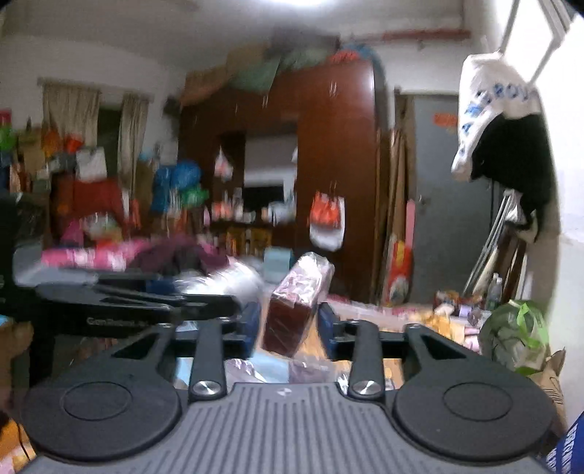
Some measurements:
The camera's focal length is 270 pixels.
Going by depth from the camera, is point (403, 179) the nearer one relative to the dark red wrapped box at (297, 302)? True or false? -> False
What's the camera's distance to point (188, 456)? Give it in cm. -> Approximately 3.4 cm
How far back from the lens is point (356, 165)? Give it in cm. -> Approximately 232.5 cm
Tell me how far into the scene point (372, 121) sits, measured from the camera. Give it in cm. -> Approximately 218.7 cm
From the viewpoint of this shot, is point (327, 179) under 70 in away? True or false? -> False
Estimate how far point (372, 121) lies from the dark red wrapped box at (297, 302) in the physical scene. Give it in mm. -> Approximately 2458 mm
